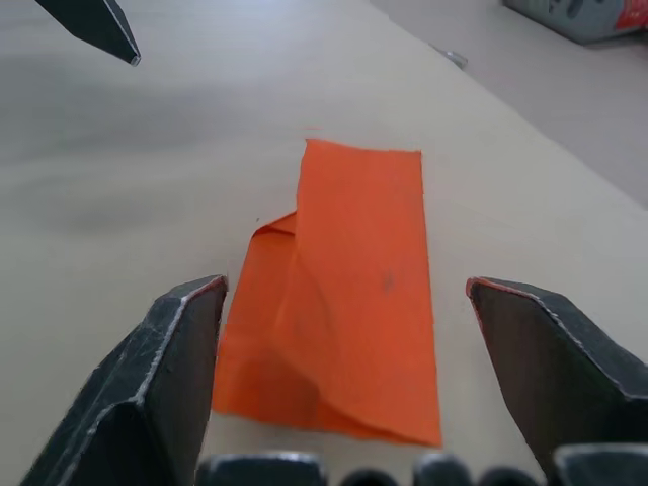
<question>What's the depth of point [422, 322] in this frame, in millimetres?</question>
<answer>The camera is 120 mm from point [422, 322].</answer>
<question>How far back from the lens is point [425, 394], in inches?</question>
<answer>It's roughly 4.2 in from the lens.</answer>
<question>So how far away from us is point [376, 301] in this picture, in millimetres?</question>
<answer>Its depth is about 118 mm.</answer>
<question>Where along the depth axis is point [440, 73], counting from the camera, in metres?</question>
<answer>I'd say 0.275 m.</answer>
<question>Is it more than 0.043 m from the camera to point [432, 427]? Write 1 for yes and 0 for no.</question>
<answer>1</answer>
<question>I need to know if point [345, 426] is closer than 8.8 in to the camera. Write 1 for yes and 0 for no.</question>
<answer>1</answer>
